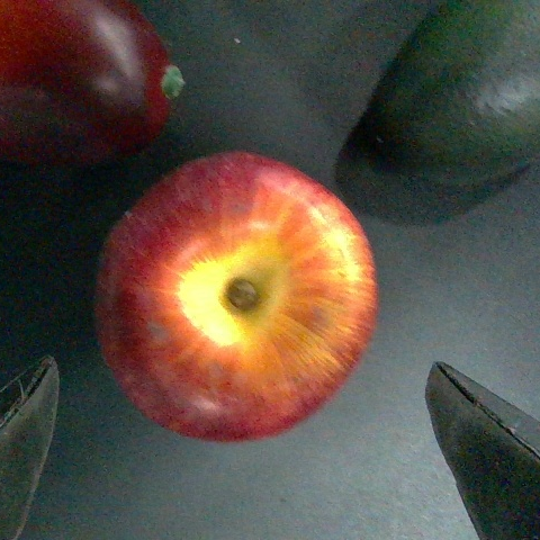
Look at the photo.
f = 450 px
Since the orange-red fruit at <12, 66> won't move, the round red apple at <237, 296> must go to the left in the image to meet it.
The round red apple at <237, 296> is the target; the vertical direction the dark green fruit at <475, 89> needs to travel in the image is down.
To avoid the dark green fruit at <475, 89>, the gripper should sidestep left.
Toward the round red apple at <237, 296>, the orange-red fruit at <12, 66> must move in the image in this vertical direction: down.
